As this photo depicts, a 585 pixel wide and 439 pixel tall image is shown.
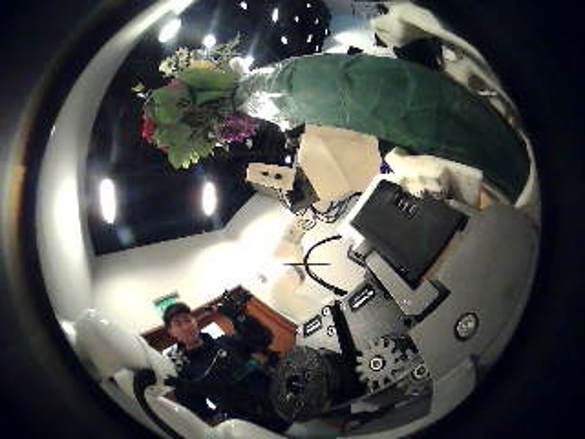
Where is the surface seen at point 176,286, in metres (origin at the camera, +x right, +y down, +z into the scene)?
(-1.586, 0.987, 1.478)

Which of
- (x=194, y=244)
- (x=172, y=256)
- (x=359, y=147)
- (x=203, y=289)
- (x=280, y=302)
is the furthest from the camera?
(x=194, y=244)

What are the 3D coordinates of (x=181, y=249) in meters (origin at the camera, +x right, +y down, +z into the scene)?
(-2.011, 0.626, 2.170)

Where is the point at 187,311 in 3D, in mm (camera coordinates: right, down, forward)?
(-610, 575, 604)

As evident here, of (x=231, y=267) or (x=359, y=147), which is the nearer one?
(x=359, y=147)

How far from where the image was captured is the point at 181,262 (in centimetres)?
189.9

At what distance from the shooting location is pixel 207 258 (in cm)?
215.3

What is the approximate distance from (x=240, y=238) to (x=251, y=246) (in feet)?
1.11

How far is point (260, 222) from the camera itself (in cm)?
314.2

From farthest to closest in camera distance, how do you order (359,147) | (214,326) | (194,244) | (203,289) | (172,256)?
(194,244), (172,256), (203,289), (214,326), (359,147)

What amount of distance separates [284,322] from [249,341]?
1.33m

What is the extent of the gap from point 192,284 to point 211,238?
4.025 ft

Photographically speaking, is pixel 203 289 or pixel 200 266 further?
pixel 200 266

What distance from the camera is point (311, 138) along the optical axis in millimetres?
151

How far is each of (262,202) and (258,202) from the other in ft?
0.34

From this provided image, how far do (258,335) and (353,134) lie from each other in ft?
2.65

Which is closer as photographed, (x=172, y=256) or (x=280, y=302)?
(x=280, y=302)

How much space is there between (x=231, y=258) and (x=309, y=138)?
8.372 feet

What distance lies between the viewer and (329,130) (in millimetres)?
143

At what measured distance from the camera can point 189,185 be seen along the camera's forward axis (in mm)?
2438

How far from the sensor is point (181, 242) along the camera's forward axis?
7.691ft

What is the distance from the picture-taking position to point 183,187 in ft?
7.70

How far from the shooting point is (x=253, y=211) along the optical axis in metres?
3.42
